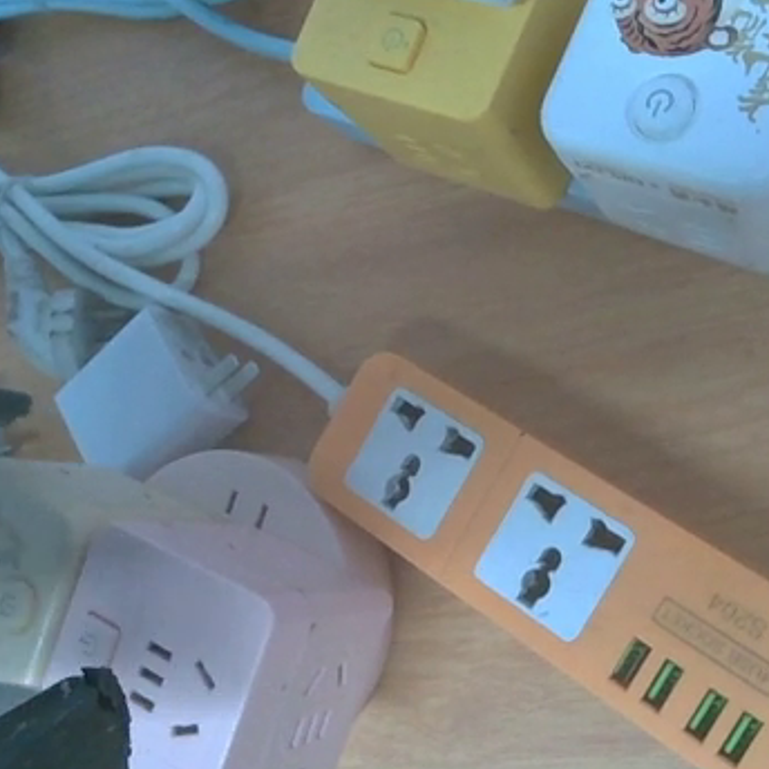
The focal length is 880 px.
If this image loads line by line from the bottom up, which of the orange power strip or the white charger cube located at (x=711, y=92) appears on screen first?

the orange power strip

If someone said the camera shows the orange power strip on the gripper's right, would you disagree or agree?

agree

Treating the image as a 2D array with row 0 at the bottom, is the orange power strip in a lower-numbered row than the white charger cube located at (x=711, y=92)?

yes

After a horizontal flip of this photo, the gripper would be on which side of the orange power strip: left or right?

right

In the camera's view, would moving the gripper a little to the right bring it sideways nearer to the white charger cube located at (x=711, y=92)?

yes

